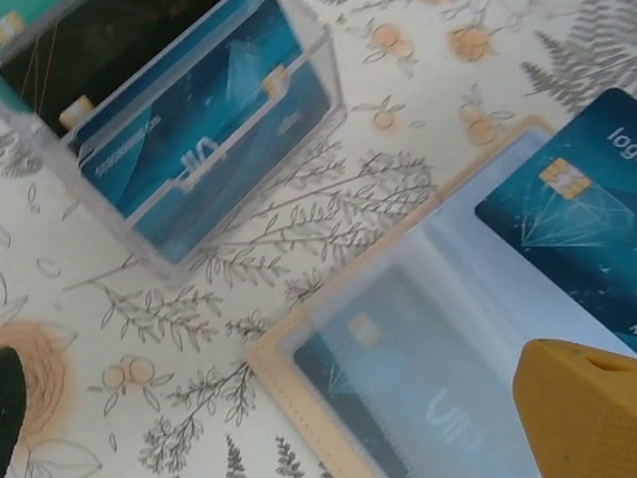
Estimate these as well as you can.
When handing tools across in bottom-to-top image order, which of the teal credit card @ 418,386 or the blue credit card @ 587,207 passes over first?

the teal credit card

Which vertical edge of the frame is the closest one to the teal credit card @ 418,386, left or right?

right

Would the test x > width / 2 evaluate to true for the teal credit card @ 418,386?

yes

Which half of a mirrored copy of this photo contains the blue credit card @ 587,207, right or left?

left

